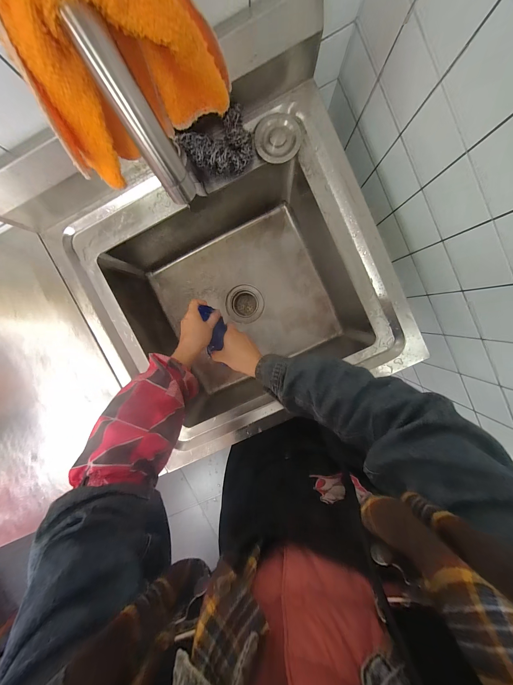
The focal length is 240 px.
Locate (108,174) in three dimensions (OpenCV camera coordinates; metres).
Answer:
(-0.130, -0.148, 0.215)

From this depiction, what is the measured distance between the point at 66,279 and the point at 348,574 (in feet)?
2.105

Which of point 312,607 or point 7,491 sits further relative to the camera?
point 7,491

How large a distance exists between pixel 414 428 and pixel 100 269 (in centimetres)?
60.0

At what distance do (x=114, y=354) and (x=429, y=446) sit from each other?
0.559 metres

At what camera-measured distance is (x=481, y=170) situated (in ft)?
1.102

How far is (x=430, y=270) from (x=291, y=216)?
37.8cm

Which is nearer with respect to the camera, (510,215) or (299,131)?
(510,215)

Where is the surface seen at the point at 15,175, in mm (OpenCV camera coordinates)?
(-377, -261, 384)

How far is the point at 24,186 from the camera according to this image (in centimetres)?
40.4

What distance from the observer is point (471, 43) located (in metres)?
0.285

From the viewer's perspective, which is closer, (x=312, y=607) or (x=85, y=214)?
(x=312, y=607)

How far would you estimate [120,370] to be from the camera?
52.9 centimetres

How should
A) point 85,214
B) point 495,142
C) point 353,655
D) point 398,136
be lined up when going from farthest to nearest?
point 85,214
point 398,136
point 495,142
point 353,655

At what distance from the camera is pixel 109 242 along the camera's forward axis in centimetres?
51.0

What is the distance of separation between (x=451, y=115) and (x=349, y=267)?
0.238m

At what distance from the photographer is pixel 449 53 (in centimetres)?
31.0

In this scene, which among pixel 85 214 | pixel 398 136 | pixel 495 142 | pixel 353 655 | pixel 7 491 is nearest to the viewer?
pixel 353 655

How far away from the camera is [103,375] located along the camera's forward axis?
0.529m

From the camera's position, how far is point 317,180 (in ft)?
1.532

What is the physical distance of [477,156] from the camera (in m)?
0.332

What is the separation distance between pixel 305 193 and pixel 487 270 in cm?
38.0

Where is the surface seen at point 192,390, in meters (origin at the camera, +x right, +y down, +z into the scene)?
(-0.106, 0.079, 0.404)
